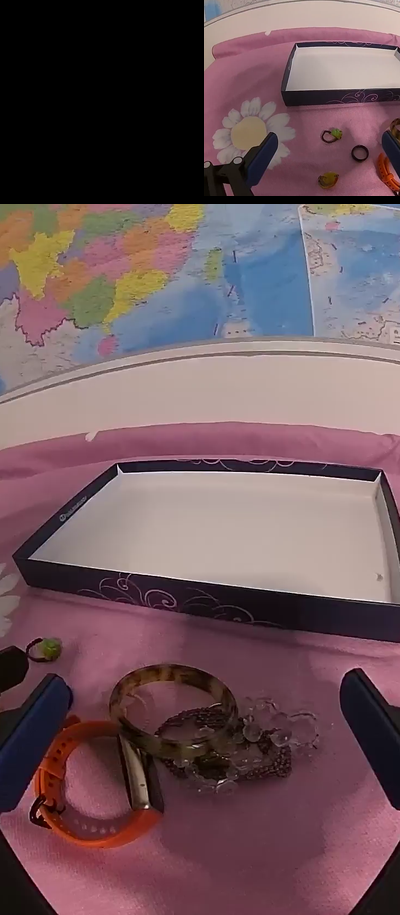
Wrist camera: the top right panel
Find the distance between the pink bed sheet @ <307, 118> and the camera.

18.6 cm

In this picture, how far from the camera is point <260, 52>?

34.5 cm

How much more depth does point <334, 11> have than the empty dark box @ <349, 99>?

13.7 cm

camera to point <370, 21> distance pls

32.5 cm

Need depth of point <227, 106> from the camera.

22.0 cm

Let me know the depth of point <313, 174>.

13.0 cm

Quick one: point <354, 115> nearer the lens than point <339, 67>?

Yes

